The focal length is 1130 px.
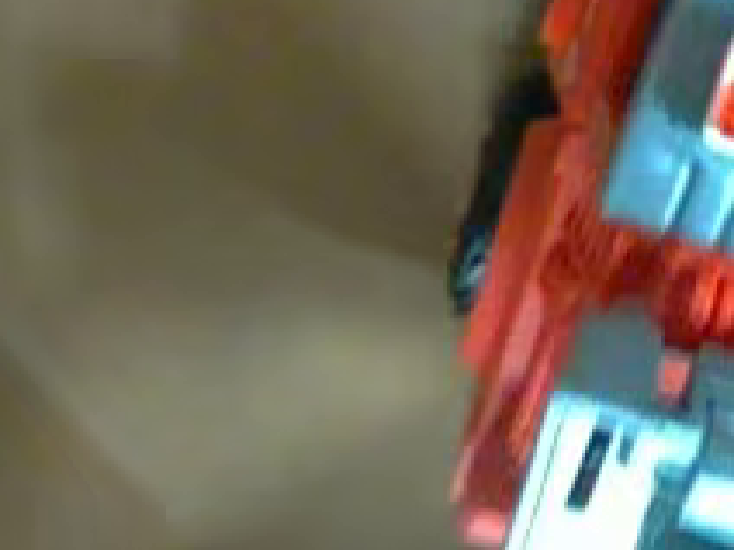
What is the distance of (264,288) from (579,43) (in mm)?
85

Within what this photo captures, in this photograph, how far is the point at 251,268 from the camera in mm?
182

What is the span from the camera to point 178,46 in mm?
168

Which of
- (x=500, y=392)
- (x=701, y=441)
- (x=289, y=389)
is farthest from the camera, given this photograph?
(x=289, y=389)

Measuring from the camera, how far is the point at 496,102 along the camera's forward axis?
16.1 centimetres

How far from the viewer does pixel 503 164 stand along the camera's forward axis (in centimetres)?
16.2

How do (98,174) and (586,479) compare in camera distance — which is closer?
(586,479)

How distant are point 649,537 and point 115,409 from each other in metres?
0.125

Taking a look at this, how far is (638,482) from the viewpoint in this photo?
9.0 cm

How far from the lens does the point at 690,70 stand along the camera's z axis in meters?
0.085

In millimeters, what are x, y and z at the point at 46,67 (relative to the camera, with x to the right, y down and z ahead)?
(-45, -30, 173)

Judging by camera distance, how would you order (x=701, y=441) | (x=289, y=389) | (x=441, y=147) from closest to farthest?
(x=701, y=441), (x=441, y=147), (x=289, y=389)

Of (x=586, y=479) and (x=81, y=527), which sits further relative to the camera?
(x=81, y=527)

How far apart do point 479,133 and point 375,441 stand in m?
0.059

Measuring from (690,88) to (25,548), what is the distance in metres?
0.135

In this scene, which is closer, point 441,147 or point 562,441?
point 562,441

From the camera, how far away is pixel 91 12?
0.168m

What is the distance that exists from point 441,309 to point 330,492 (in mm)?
43

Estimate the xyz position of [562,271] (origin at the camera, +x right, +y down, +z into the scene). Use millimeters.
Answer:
(20, 0, 113)

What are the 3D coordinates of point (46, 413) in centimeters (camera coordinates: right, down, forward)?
(-5.0, 2.2, 19.7)

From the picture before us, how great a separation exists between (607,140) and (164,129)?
0.090 meters

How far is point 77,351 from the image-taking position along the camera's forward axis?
0.645 ft

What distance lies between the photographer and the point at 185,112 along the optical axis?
17.2 centimetres
